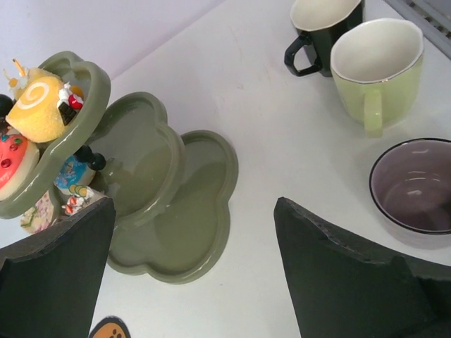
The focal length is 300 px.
Which horizontal side of the robot's hand does the green mug at pixel (376, 55) occupy in the photo?
=> right
Which horizontal direction should the black mug at pixel (323, 17) be moved so that it is in the centre of the image, not off to one side?
=> left
Does a 15 centimeters forward stroke of the gripper leave the fingertips short of the black mug at pixel (323, 17)?
=> yes
